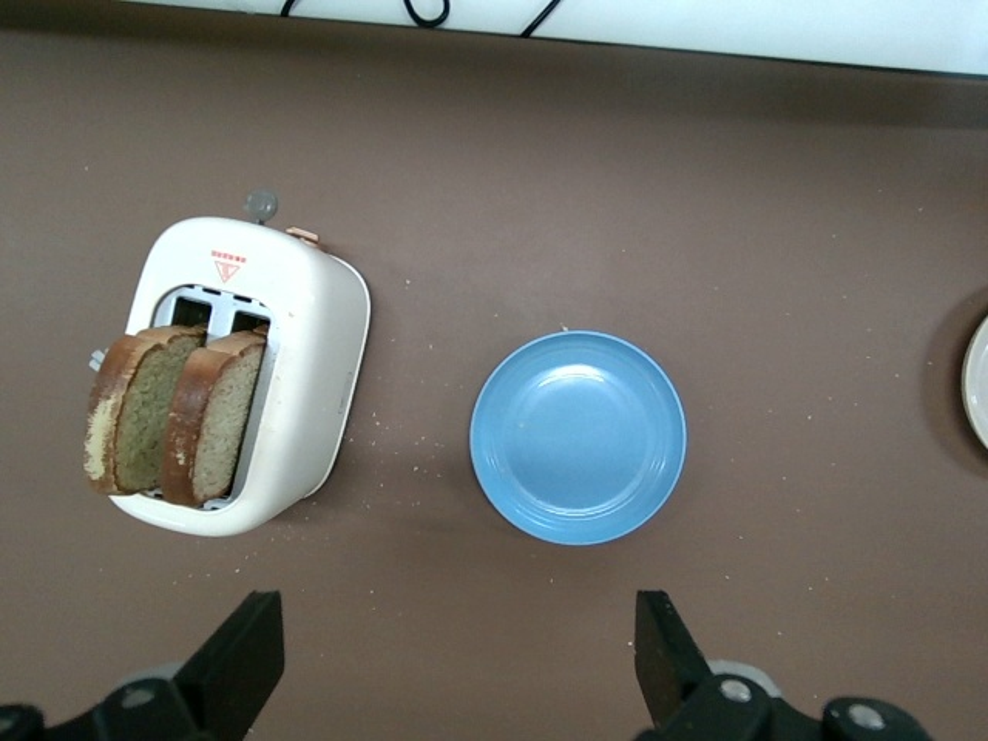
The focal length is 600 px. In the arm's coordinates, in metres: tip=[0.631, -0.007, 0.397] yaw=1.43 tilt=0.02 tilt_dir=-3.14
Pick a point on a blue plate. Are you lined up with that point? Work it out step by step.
Blue plate: pixel (579, 437)
Spot straight below the gripper: (490, 417)
Gap right in the image ~ 0.083 m
Gap up in the image ~ -0.021 m
Image right, in the arm's axes = (cos(yaw), sin(yaw)) = (cos(1.43), sin(1.43)) = (0.140, 0.990)
Image up, in the arm's axes = (-sin(yaw), cos(yaw)) = (-0.990, 0.140)
Move = gap right * image right + gap up * image up = 0.083 * (0.140, 0.990) + (-0.021) * (-0.990, 0.140) = (0.032, 0.079) m
Target = tip + move = (0.631, -0.007) + (0.032, 0.079) = (0.663, 0.072) m
Length of the move = sqrt(0.032**2 + 0.079**2) = 0.085 m
Lined up (within 0.02 m)? 0.085 >= 0.02, so no
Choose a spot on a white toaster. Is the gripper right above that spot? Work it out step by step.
White toaster: pixel (317, 348)
Spot straight below the gripper: (490, 417)
Gap right in the image ~ -0.119 m
Gap up in the image ~ 0.069 m
Image right, in the arm's axes = (cos(yaw), sin(yaw)) = (cos(1.43), sin(1.43)) = (0.140, 0.990)
Image up, in the arm's axes = (-sin(yaw), cos(yaw)) = (-0.990, 0.140)
Move = gap right * image right + gap up * image up = -0.119 * (0.140, 0.990) + 0.069 * (-0.990, 0.140) = (-0.085, -0.108) m
Target = tip + move = (0.631, -0.007) + (-0.085, -0.108) = (0.546, -0.115) m
Length of the move = sqrt((-0.085)**2 + (-0.108)**2) = 0.137 m
Lined up (within 0.02 m)? 0.137 >= 0.02, so no
